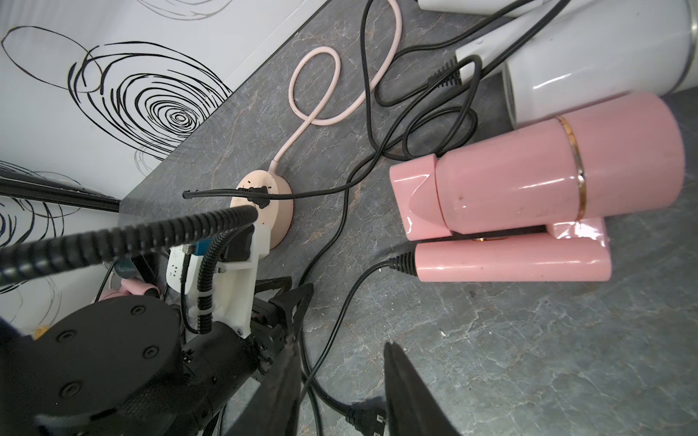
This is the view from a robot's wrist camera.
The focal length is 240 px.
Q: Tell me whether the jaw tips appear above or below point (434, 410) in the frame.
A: The jaw tips appear above point (434, 410) in the frame.
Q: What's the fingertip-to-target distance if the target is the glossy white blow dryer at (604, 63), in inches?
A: Roughly 8.4 inches.
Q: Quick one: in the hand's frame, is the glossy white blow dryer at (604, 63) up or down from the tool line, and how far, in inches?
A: Move the gripper 3.9 inches up.
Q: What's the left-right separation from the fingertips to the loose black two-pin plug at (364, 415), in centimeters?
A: Just about 2.1 centimeters right.
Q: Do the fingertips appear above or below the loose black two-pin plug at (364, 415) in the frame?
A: In the frame, the fingertips are above the loose black two-pin plug at (364, 415).
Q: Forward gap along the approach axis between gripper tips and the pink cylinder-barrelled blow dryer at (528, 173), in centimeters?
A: Close to 8.8 centimeters.
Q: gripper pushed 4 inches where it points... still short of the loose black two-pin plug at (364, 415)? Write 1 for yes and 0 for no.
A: 0
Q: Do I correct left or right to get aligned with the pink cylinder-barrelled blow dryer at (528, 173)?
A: Going by the photo, right.
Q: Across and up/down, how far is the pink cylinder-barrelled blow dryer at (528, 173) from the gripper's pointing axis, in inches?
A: Shift 4.6 inches right and 1.6 inches up.
